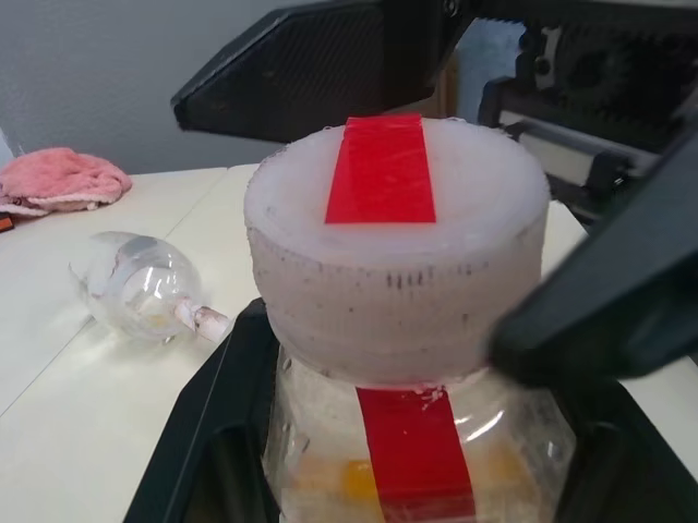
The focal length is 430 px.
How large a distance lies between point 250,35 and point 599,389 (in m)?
0.088

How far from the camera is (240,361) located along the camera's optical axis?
66 millimetres

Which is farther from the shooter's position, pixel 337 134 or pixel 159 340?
pixel 159 340

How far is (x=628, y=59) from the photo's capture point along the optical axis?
0.086 metres

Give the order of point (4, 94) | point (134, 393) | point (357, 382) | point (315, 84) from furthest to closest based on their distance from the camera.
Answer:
point (4, 94), point (134, 393), point (315, 84), point (357, 382)

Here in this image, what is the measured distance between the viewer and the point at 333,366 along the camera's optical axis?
0.061 m

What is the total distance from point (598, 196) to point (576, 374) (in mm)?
54

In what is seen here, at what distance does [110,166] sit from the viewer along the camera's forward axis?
67.1 cm

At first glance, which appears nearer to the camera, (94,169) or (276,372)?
(276,372)

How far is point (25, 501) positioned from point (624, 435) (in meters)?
0.257

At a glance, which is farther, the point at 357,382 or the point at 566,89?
the point at 566,89

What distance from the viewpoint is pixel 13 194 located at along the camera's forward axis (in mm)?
567

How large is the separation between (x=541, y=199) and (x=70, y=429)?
0.914 ft

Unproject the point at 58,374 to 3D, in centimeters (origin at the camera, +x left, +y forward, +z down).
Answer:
(19.5, 28.4, 7.5)

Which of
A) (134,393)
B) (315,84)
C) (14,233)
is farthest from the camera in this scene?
(14,233)

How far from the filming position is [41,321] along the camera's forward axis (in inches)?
13.49

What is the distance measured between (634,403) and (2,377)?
360 mm

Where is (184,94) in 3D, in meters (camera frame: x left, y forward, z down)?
(0.033, 0.084, -0.033)

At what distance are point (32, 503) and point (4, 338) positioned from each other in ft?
0.591

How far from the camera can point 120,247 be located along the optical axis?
292mm

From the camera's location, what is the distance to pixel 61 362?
0.295 m

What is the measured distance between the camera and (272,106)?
0.304ft

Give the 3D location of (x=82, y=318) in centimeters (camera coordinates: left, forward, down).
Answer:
(21.3, 33.8, 4.5)
